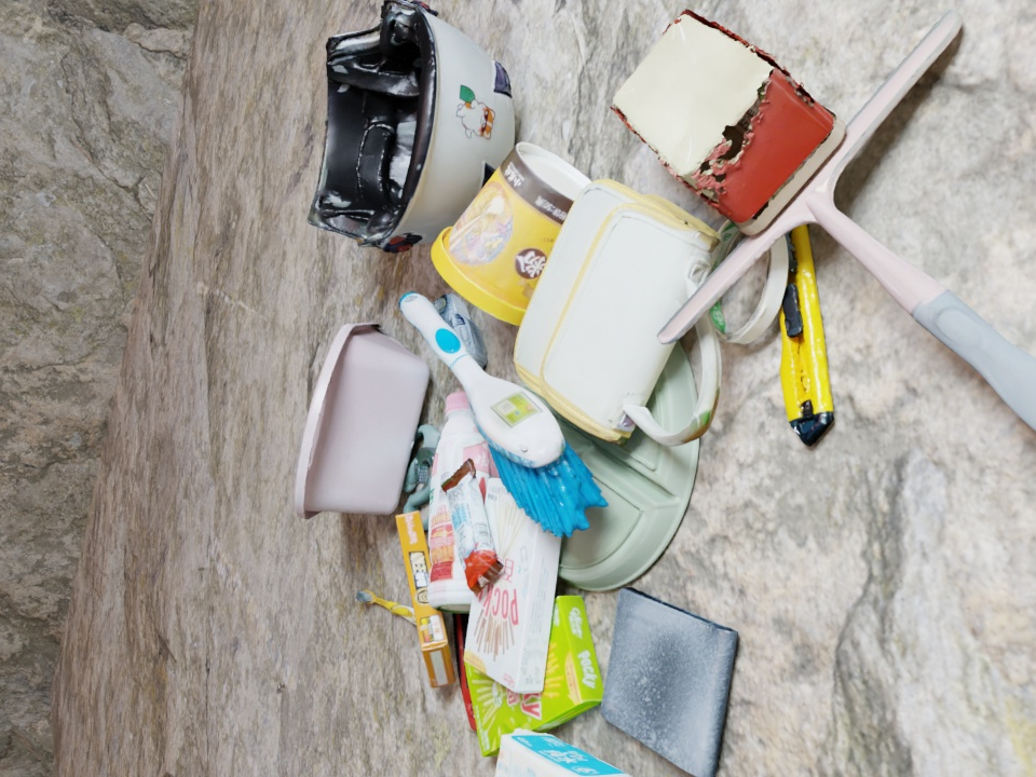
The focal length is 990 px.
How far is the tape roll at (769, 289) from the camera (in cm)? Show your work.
Edges: (742, 234), (724, 341)
Real span ≈ 7.1 cm
Apparent span = √((742 - 724)² + (341 - 234)²) = 109 px
Distance = focal length · real span / apparent span = 990 · 7.1 / 109 = 64.5 cm
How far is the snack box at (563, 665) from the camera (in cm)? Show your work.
Edges: (470, 702), (594, 644)
Real span ≈ 11.1 cm
Apparent span = √((594 - 470)² + (702 - 644)²) = 137 px
Distance = focal length · real span / apparent span = 990 · 11.1 / 137 = 80.2 cm
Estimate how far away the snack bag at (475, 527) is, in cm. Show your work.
Edges: (461, 465), (487, 583)
Real span ≈ 9.9 cm
Apparent span = √((487 - 461)² + (583 - 465)²) = 121 px
Distance = focal length · real span / apparent span = 990 · 9.9 / 121 = 81.0 cm
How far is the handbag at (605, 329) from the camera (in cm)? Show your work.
Edges: (613, 181), (613, 442)
Real span ≈ 18.0 cm
Apparent span = 442 - 181 = 261 px
Distance = focal length · real span / apparent span = 990 · 18.0 / 261 = 68.3 cm
